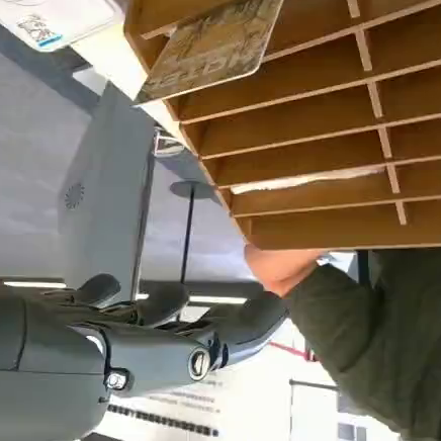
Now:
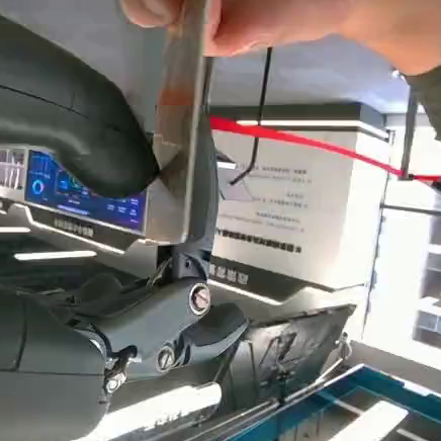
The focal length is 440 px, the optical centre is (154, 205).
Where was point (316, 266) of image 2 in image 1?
out of view
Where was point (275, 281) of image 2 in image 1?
out of view
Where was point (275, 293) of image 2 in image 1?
out of view
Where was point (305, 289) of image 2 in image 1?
out of view
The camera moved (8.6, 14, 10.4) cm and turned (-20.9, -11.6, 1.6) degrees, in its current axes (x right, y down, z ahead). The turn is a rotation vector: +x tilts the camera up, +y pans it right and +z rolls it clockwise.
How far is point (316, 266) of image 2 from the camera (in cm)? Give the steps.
Same point in image 1: out of view, so can't triangulate
Depth by eye ≈ 526.0 cm
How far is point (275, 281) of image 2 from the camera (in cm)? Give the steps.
Same point in image 1: out of view, so can't triangulate
Depth by eye ≈ 557.2 cm
